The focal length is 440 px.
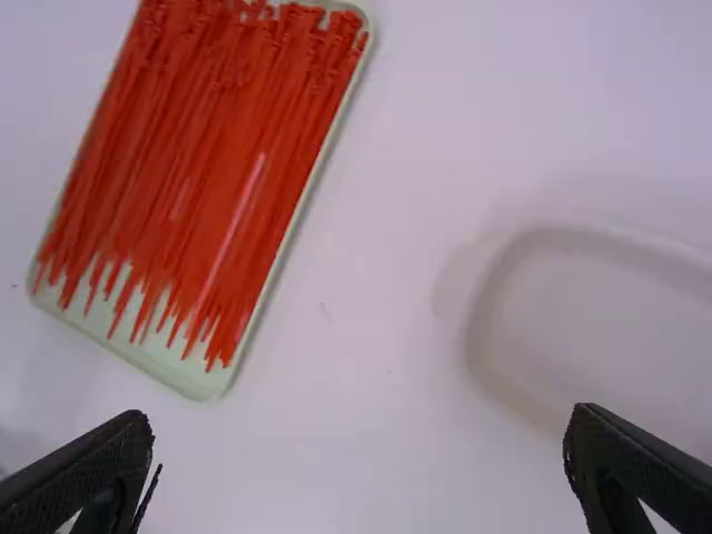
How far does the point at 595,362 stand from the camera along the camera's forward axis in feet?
0.985

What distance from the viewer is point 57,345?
438 mm

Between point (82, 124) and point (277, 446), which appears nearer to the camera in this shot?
point (277, 446)

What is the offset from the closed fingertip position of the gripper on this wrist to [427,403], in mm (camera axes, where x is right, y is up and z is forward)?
(53, -65, 236)

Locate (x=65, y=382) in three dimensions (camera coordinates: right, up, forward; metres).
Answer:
(-0.291, -0.110, 0.430)

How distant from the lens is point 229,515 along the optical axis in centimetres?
36.5

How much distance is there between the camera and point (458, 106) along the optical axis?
352 mm

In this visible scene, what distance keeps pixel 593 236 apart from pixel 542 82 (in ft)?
0.416

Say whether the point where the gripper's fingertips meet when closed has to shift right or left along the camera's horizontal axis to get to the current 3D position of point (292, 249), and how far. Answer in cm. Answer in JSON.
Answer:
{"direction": "left", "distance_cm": 5.7}

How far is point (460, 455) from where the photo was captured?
0.320 metres

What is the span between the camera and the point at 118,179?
1.419ft

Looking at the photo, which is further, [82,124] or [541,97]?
[82,124]

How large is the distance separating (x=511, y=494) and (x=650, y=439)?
0.273m

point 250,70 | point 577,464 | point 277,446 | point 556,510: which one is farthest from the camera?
point 250,70

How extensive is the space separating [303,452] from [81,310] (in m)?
0.267

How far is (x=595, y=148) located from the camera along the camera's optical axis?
1.047 feet

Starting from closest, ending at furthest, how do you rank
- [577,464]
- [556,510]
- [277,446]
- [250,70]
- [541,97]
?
[577,464] < [556,510] < [541,97] < [277,446] < [250,70]

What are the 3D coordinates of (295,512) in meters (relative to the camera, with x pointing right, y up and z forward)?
(-0.050, -0.194, 0.349)

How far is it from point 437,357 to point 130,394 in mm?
288

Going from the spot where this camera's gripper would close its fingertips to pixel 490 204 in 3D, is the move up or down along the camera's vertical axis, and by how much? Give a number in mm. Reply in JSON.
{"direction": "up", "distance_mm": 87}

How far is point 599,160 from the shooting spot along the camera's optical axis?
317 millimetres

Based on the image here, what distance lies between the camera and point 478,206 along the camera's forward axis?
338 mm

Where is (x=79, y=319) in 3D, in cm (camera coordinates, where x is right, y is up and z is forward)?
(-27.8, -4.8, 43.3)

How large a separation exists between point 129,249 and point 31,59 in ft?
0.906

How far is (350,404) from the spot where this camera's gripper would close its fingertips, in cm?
26.2

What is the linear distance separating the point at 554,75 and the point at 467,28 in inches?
3.23

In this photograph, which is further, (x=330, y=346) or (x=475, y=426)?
(x=330, y=346)
